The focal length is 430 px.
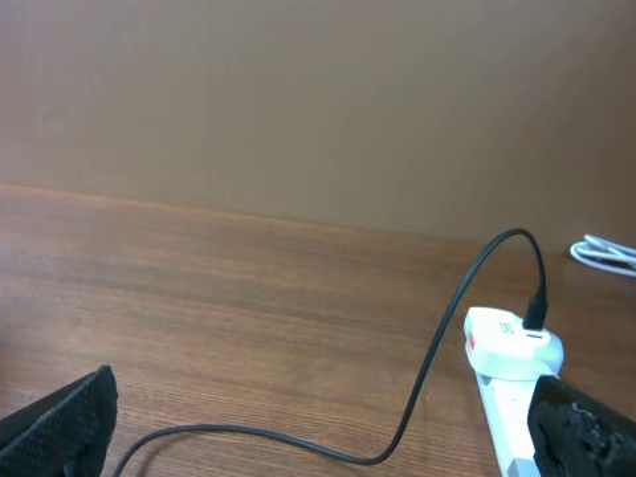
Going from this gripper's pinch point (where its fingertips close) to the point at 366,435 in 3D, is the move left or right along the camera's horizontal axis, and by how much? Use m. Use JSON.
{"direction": "right", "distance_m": 0.033}

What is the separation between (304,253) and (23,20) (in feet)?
1.567

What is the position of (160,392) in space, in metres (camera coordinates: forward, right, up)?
(0.324, -0.118, -0.116)

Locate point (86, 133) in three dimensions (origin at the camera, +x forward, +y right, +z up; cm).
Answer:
(61.9, -33.2, 15.2)

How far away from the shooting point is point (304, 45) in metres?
0.535

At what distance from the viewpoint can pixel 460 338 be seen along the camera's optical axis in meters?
0.415

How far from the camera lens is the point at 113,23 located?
0.550 metres

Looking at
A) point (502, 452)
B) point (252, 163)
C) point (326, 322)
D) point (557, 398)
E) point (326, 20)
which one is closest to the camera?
point (557, 398)

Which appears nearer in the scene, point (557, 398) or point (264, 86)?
point (557, 398)

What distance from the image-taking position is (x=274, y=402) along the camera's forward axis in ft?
1.066

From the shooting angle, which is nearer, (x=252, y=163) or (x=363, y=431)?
(x=363, y=431)

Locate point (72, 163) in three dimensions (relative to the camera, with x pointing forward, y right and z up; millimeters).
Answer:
(643, -366, 112)

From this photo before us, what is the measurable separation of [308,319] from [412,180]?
273 millimetres

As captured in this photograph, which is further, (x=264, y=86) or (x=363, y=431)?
(x=264, y=86)

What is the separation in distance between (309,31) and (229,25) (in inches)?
3.94

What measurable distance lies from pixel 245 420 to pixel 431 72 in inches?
17.64

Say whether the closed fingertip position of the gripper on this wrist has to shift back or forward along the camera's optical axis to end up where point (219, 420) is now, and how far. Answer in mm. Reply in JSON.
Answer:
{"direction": "forward", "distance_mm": 211}

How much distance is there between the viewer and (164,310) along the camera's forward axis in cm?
41.7

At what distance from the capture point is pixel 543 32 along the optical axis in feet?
1.631

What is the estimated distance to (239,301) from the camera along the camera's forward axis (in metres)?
0.442

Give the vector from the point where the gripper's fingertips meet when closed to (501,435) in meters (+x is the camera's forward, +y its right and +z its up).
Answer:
(0.202, 0.127, -0.103)

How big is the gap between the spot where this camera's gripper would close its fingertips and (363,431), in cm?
23.9

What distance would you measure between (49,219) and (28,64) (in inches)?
8.53

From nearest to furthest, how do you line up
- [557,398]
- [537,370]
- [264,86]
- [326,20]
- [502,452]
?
[557,398] < [502,452] < [537,370] < [326,20] < [264,86]

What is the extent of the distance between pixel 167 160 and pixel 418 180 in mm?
359

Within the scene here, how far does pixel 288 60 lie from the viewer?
0.544 m

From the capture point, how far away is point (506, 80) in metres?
0.524
